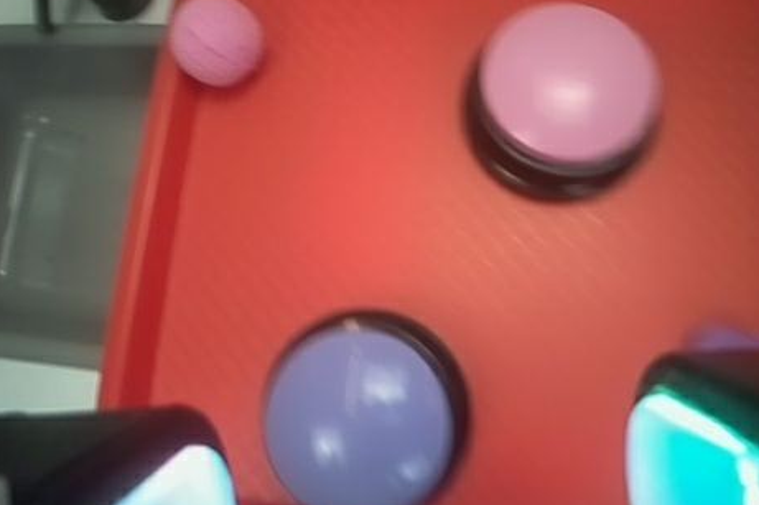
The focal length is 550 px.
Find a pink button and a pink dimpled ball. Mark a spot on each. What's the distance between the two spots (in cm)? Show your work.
Pink button: at (568, 76), depth ≈ 21.8 cm
Pink dimpled ball: at (218, 35), depth ≈ 23.3 cm
Offset across the image ≈ 15.1 cm
Depth offset = 23.3 - 21.8 = 1.5 cm
Total distance = sqrt(offset across the image^2 + depth offset^2) = sqrt(15.1^2 + 1.5^2) = 15.2 cm
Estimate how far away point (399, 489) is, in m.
0.20
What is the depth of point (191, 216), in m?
0.25
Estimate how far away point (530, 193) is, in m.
0.24
